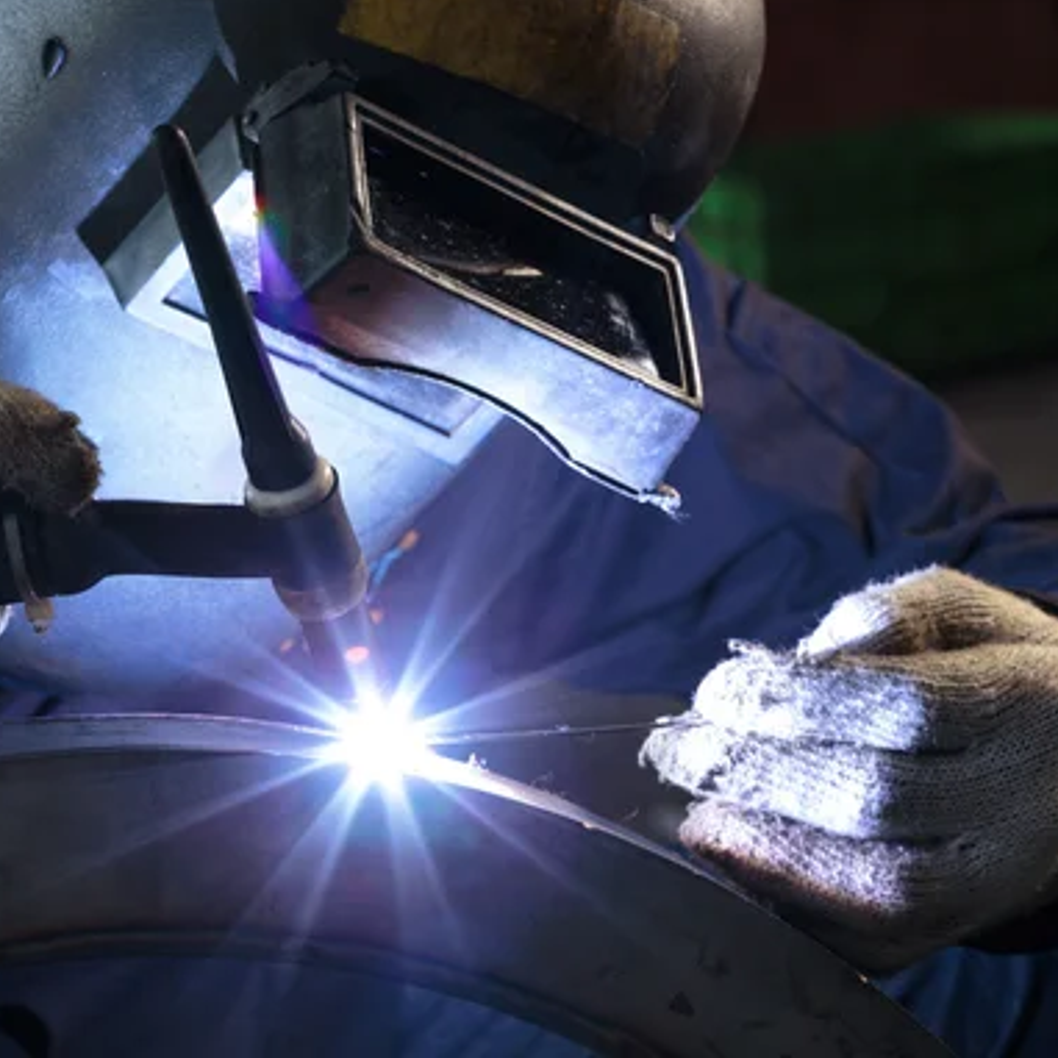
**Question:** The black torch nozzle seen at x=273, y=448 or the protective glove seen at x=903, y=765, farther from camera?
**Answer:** the protective glove

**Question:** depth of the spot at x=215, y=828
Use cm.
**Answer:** 55.2cm

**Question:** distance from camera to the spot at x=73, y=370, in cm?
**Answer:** 75.9cm

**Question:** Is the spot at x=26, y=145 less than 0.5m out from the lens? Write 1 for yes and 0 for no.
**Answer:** 0

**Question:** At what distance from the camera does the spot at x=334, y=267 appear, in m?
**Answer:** 0.632m

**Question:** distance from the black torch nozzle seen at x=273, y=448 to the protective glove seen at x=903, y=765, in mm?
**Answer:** 236mm

